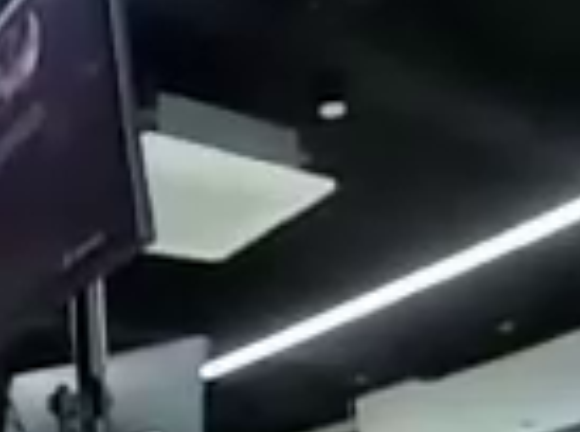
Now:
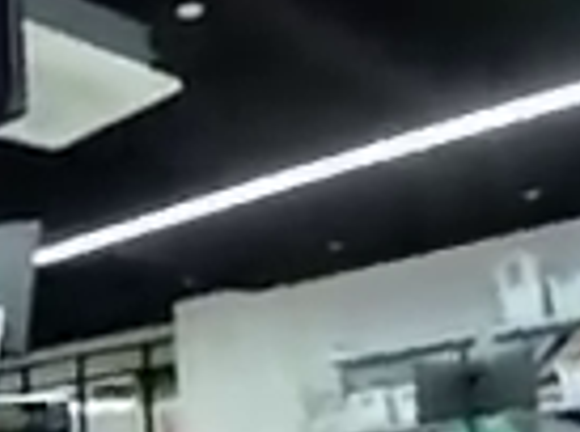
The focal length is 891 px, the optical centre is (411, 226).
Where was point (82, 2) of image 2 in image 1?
[224, 112]
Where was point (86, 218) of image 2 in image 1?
[254, 326]
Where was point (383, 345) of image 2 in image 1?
[570, 417]
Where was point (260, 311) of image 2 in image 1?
[443, 397]
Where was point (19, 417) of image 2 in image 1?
out of view
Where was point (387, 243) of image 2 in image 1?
[561, 315]
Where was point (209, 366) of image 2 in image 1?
out of view
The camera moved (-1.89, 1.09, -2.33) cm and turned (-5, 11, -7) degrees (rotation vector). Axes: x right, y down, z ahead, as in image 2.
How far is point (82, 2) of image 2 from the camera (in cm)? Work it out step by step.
In image 1: (224, 112)
Lens distortion: too large to triangulate
Depth by eye ≈ 323.5 cm
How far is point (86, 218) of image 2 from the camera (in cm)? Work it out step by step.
In image 1: (254, 326)
Lens distortion: too large to triangulate
Depth by eye ≈ 518.0 cm
